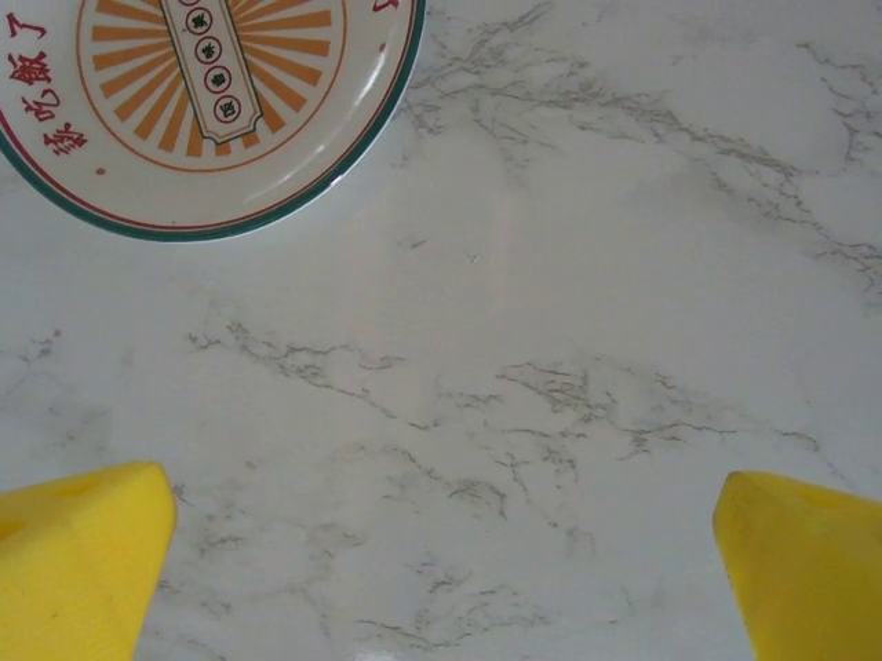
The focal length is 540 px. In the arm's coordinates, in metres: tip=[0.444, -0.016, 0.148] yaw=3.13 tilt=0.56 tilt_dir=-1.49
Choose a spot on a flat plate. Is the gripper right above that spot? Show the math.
Flat plate: at (207, 109)
Spot straight below the gripper: (464, 411)
Offset right in the picture ≈ -0.116 m
Offset up in the picture ≈ 0.132 m
Picture right, in the arm's axes = (cos(yaw), sin(yaw)) = (cos(3.13), sin(3.13)) = (-1.000, 0.012)
Picture up, in the arm's axes = (-sin(yaw), cos(yaw)) = (-0.012, -1.000)
Move = offset right * picture right + offset up * picture up = -0.116 * (-1.000, 0.012) + 0.132 * (-0.012, -1.000) = (0.114, -0.133) m
Goal = tip + move = (0.444, -0.016) + (0.114, -0.133) = (0.558, -0.149) m
Distance to move = sqrt(0.114^2 + (-0.133)^2) = 0.175 m
Lined up (within 0.02 m)? 0.175 >= 0.02, so no
